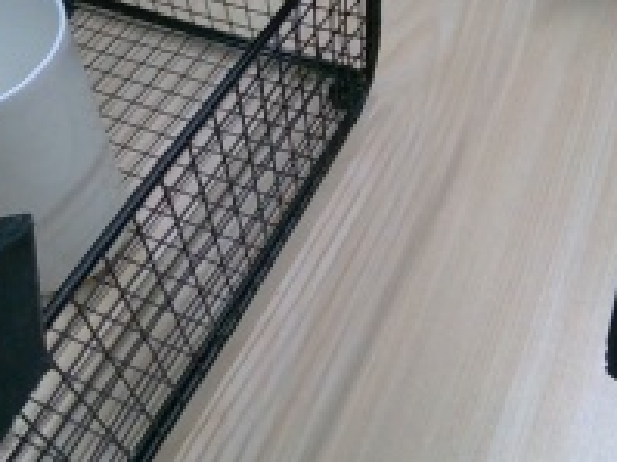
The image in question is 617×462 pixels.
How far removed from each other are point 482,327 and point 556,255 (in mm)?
47

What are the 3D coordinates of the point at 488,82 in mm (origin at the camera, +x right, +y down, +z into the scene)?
(88, -74, 336)

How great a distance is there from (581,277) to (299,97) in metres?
0.152

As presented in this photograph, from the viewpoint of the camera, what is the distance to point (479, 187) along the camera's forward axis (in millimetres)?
299

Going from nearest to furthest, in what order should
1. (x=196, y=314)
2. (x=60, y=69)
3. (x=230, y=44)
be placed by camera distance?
(x=60, y=69), (x=196, y=314), (x=230, y=44)

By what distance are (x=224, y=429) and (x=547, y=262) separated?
0.142 m

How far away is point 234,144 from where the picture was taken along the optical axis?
0.290 meters

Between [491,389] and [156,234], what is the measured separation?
0.483 feet

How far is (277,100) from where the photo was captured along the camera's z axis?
1.084ft

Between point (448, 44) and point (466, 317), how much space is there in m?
0.160

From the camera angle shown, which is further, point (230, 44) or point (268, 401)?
point (230, 44)

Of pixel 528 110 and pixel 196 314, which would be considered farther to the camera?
pixel 528 110

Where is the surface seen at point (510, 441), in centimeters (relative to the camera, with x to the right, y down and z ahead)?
(6.8, 7.1, 23.5)

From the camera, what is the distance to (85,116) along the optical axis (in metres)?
0.215

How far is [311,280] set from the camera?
0.273 metres

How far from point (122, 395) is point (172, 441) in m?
0.026

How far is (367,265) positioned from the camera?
0.277m

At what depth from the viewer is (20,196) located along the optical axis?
20.7cm

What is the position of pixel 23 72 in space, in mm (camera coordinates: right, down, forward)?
(-109, -60, 247)

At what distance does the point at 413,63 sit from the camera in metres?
0.346

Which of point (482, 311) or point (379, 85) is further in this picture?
point (379, 85)

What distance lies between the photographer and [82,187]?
226mm

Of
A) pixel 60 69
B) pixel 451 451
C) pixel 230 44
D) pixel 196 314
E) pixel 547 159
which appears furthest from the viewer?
pixel 230 44
